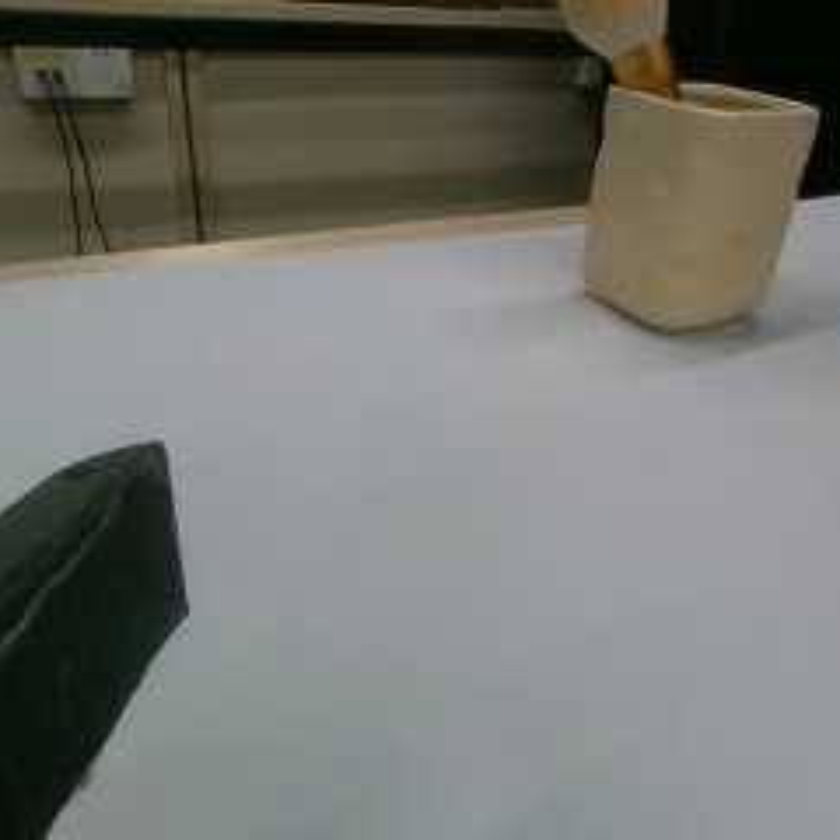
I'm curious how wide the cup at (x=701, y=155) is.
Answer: 9.6 cm
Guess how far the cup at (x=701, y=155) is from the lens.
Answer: 33.6 cm
